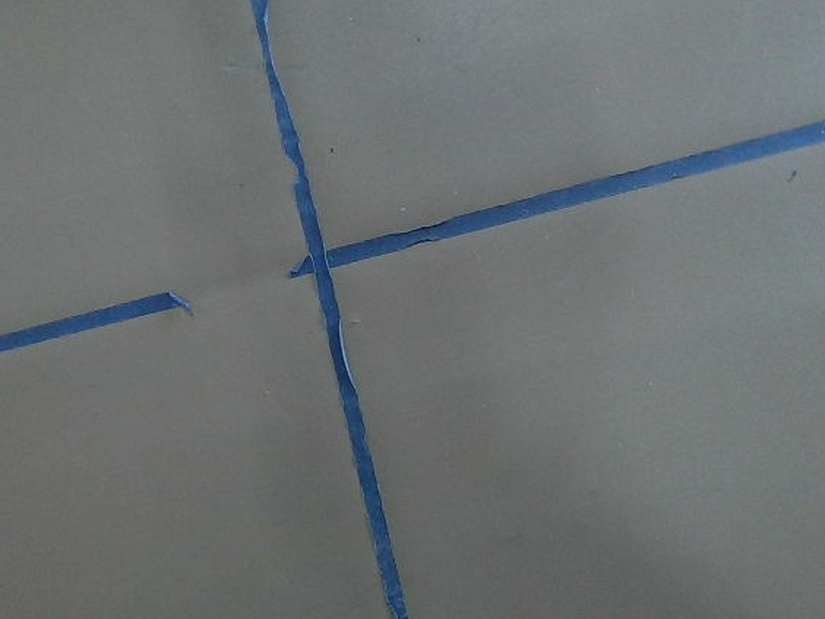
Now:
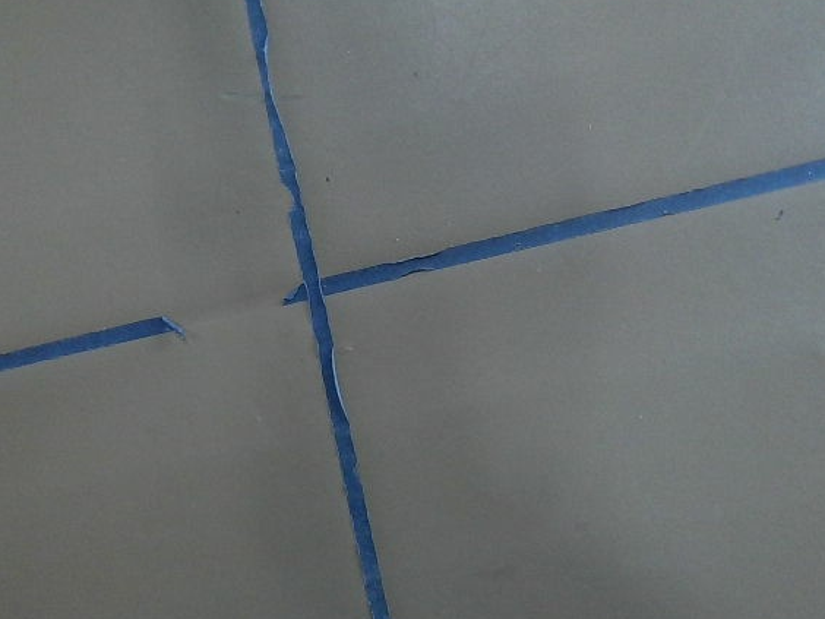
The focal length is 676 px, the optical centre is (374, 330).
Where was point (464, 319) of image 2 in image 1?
[471, 289]
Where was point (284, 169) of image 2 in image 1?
[287, 140]
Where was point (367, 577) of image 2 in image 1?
[379, 547]
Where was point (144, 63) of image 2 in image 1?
[144, 36]
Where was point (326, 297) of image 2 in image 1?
[333, 270]
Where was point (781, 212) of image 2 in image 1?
[794, 173]
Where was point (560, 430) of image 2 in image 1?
[570, 399]
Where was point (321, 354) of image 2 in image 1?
[328, 327]
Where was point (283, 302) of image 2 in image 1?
[289, 275]
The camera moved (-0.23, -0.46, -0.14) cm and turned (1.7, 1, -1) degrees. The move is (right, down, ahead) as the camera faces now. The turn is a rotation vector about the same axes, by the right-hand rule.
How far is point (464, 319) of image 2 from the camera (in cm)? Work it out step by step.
Same point in image 1: (471, 289)
Lens distortion: small
Corrected for the turn = (471, 289) rotated by (-1.7, -1, 1) degrees = (459, 311)
Parallax in y = 311 - 319 = -8 px, too small to triangulate
Depth by eye ≈ 36.3 cm
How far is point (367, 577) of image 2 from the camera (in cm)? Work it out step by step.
Same point in image 1: (379, 547)
Lens distortion: small
Corrected for the turn = (379, 547) rotated by (-1.7, -1, 1) degrees = (363, 569)
Parallax in y = 569 - 577 = -8 px, too small to triangulate
Depth by eye ≈ 37.2 cm
